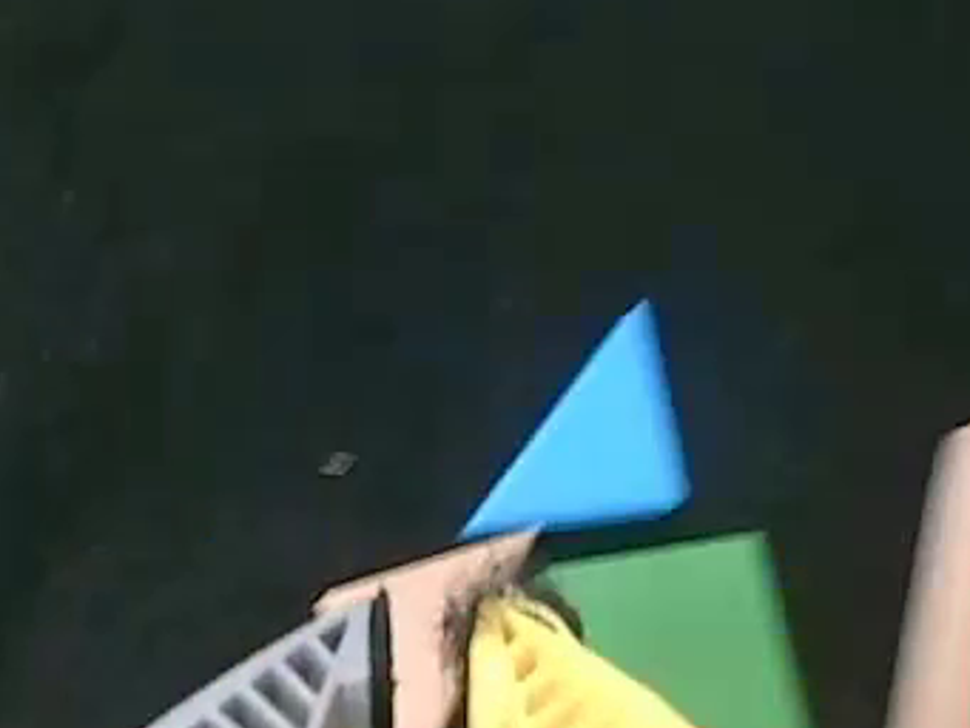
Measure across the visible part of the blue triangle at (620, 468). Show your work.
Actual size ≈ 2.5 cm
Opposite edges: (546, 412), (673, 508)
Apparent size = √((673 − 546)² + (508 − 412)²) = 159 px
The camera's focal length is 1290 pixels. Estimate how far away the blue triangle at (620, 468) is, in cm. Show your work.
Distance from the camera = focal length × actual size / apparent size = 1290 × 2.5 / 159 = 20.3 cm
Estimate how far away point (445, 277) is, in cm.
21.0
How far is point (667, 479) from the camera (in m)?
0.204
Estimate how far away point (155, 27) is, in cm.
21.6
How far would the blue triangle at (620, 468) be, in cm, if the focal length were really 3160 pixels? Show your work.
Distance from the camera = focal length × actual size / apparent size = 3160 × 2.5 / 159 = 49.7 cm
